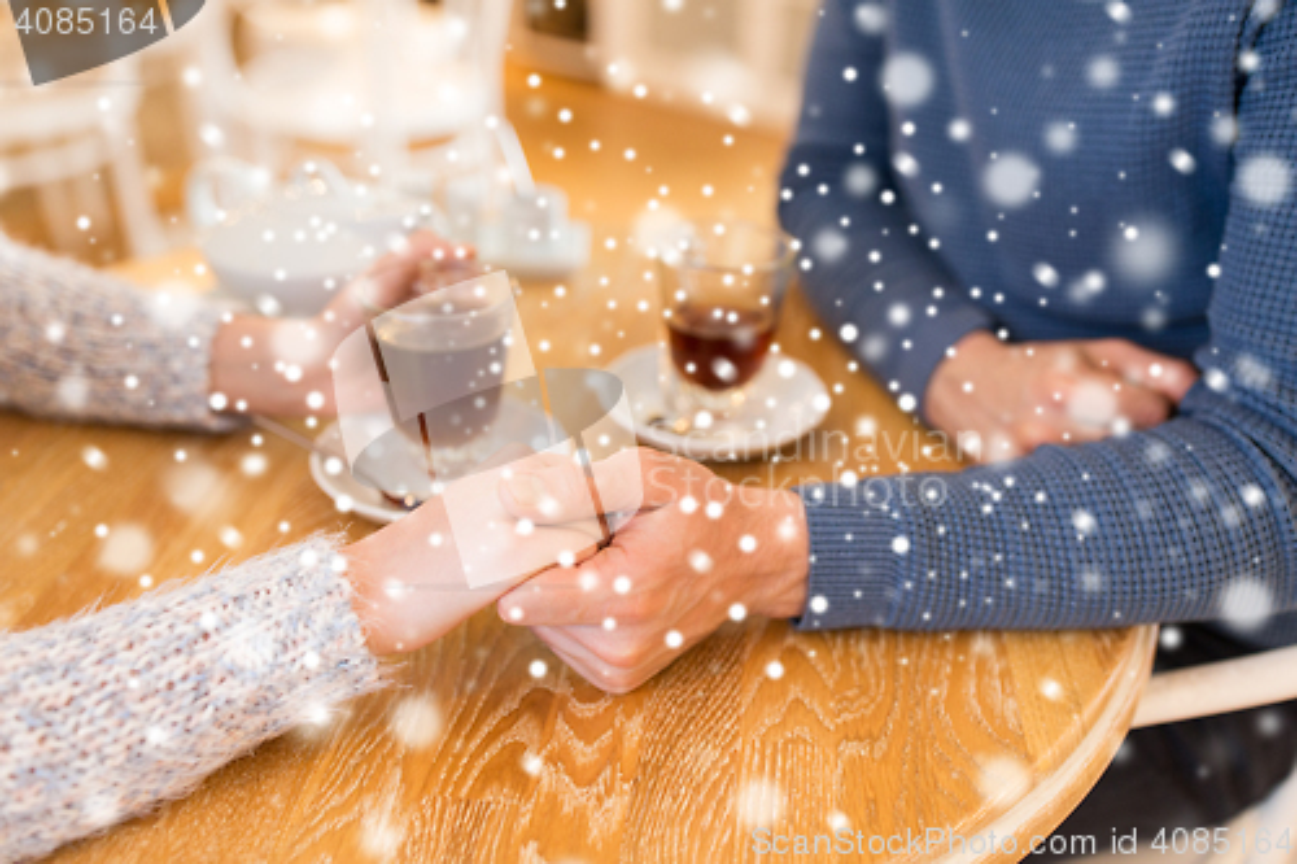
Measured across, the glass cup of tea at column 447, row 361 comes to 6.9 cm.
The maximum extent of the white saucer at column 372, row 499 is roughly 13.0 cm.
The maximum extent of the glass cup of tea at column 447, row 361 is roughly 11.7 cm.
